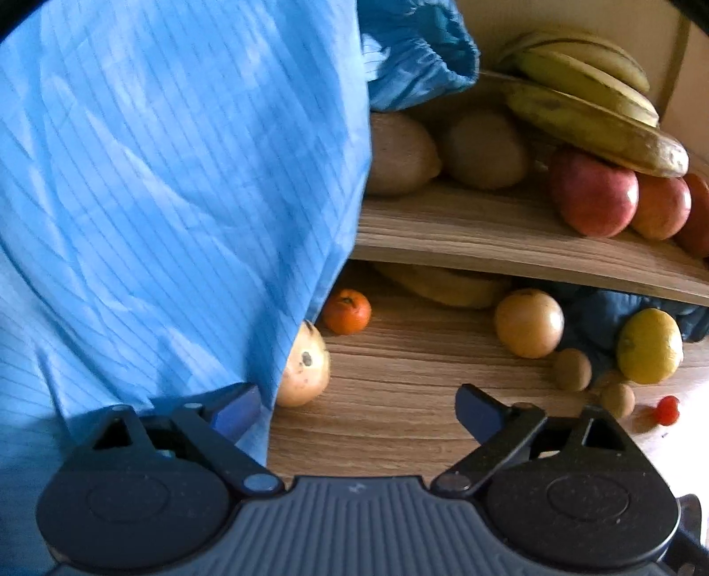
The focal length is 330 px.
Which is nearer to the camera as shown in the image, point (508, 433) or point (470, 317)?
point (508, 433)

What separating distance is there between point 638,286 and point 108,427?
257 millimetres

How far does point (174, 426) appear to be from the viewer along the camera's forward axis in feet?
0.25

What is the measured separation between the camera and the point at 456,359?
0.616 feet

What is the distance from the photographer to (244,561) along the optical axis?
37 millimetres

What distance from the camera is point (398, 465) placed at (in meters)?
0.16

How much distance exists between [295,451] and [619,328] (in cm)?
20.9

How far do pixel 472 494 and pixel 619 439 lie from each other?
50 millimetres

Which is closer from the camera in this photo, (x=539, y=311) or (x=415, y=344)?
(x=539, y=311)

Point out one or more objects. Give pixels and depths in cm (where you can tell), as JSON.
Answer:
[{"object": "wooden table", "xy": [398, 426], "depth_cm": 16.8}, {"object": "blue smock", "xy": [177, 199]}]

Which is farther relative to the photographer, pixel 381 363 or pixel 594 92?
pixel 381 363

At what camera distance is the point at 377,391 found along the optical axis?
0.18 m

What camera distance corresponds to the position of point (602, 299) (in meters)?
0.16

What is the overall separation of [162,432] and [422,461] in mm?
130

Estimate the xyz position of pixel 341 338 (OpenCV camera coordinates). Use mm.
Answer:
(-8, 22, 194)

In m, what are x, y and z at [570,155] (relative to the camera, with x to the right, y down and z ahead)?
(0.110, -0.075, 0.129)

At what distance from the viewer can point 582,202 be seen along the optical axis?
133mm

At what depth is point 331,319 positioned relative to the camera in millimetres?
185
